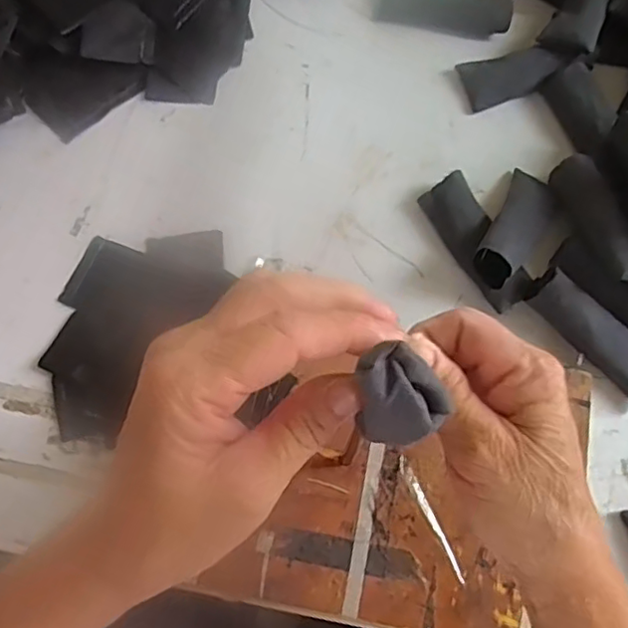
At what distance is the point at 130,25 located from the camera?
474 millimetres

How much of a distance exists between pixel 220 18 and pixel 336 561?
1.376 ft

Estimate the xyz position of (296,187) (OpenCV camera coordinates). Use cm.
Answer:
(-1.4, -9.8, 47.1)

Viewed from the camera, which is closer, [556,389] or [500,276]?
[556,389]

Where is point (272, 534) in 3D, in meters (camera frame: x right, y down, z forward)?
(-0.026, 0.136, 0.375)

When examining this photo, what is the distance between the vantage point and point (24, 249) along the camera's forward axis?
444 millimetres

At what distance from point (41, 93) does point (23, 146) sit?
4.5 cm

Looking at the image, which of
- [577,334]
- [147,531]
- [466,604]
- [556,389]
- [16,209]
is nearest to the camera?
[147,531]

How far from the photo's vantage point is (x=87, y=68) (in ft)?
1.564

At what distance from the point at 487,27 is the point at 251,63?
7.89 inches

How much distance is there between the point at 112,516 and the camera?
0.611 ft

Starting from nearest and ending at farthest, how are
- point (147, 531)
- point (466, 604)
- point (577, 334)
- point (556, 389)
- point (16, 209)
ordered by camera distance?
point (147, 531), point (556, 389), point (466, 604), point (577, 334), point (16, 209)

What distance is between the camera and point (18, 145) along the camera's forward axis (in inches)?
18.48

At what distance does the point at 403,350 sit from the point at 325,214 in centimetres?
30.5

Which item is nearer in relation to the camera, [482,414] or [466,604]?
[482,414]

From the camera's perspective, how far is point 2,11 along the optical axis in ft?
1.536

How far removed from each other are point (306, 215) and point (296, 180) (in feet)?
0.104

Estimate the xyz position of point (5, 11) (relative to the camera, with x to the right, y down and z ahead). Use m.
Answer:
(-0.237, -0.233, 0.469)

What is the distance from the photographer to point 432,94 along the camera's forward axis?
49.9 cm

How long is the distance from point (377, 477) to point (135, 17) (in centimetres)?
39.0

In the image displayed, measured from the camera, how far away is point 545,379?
8.97 inches

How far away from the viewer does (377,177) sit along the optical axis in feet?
1.553

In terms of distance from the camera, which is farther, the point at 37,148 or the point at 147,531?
the point at 37,148
